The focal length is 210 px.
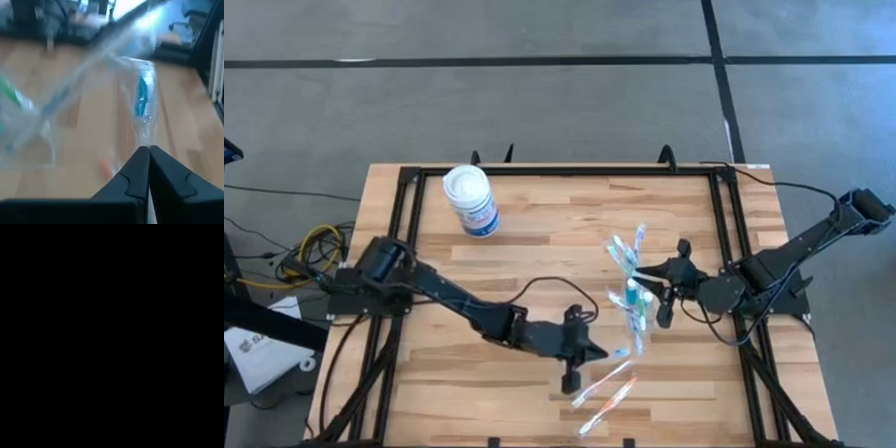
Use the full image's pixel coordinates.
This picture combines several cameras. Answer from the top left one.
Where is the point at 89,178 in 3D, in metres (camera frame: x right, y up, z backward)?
(-0.023, -0.072, -0.228)

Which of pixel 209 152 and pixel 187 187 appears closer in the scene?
pixel 187 187

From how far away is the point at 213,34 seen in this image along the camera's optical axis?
39.4 centimetres

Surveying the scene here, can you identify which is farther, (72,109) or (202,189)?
(72,109)

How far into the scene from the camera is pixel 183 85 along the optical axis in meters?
0.397

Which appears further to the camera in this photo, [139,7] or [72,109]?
[139,7]

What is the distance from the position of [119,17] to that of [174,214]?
40.3 centimetres

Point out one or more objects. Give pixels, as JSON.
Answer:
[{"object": "wrapped toothbrush", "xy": [142, 100]}]

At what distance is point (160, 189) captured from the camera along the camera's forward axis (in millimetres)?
78

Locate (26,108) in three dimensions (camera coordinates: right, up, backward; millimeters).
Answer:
(-79, 3, -203)

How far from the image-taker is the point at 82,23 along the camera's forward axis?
45.8 centimetres

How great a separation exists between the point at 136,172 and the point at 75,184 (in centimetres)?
16.5

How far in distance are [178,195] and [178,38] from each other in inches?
21.25

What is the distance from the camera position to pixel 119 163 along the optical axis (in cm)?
24.7

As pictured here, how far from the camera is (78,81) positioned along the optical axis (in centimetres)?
16.1

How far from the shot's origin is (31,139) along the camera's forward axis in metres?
0.248

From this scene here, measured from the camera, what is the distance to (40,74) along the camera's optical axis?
0.348 meters

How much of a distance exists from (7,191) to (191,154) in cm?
21.8
